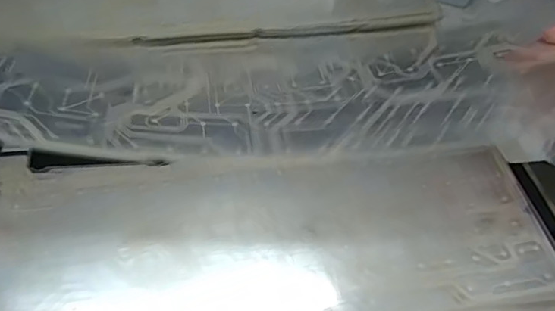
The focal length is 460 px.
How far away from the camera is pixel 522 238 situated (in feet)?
1.152

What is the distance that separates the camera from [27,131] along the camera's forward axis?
22.6 centimetres

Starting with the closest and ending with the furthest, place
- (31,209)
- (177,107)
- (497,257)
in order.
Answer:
(177,107) < (31,209) < (497,257)

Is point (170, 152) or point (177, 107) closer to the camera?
point (170, 152)

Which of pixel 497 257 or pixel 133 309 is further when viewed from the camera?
pixel 497 257

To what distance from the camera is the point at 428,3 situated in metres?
0.425

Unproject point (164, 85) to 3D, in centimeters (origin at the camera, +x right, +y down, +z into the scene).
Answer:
(-7.4, -4.6, 29.2)

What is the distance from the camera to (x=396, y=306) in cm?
32.0

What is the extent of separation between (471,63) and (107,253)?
0.268 metres

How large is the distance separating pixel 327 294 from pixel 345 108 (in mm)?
120

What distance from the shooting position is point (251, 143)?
10.41 inches

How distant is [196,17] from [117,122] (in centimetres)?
17.0

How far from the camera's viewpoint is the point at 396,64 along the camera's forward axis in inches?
12.63

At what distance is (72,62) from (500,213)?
31.9 cm

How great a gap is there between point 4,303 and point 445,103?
0.296 meters

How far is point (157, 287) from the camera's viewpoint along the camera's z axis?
0.970 ft

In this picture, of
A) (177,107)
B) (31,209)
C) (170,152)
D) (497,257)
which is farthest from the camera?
(497,257)

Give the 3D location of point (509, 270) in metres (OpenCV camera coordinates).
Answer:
(0.152, 0.076, 0.339)

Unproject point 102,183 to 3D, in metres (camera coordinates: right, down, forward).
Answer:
(-0.128, 0.020, 0.325)

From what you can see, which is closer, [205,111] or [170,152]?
[170,152]

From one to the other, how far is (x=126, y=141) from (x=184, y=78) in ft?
0.253

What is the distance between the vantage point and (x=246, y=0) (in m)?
0.406

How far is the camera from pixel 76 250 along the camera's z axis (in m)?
0.299
